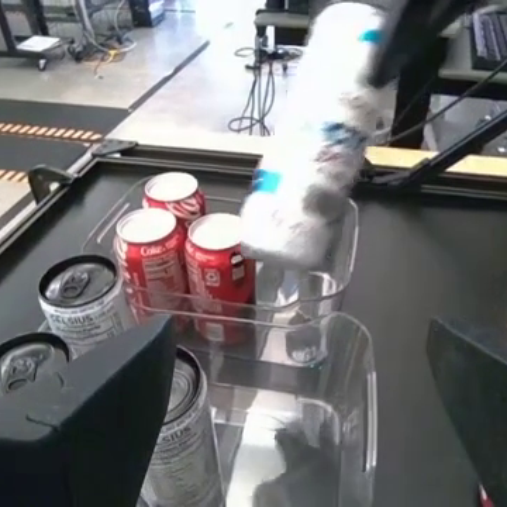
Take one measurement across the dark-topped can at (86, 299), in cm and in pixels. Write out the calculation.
Physical size ≈ 5.5 cm
Opposite edges: (46, 320), (122, 282)
Size in pixels = √((122 - 46)² + (320 - 282)²) = 85 px
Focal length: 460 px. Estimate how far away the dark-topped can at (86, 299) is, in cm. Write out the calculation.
Distance from the camera = focal length · physical size / size in pixels = 460 · 5.5 / 85 = 29.8 cm
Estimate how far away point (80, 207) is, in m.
0.71
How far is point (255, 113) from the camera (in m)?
3.21
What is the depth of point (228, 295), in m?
0.42
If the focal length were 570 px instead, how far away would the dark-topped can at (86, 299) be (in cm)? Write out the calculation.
Distance from the camera = focal length · physical size / size in pixels = 570 · 5.5 / 85 = 36.9 cm
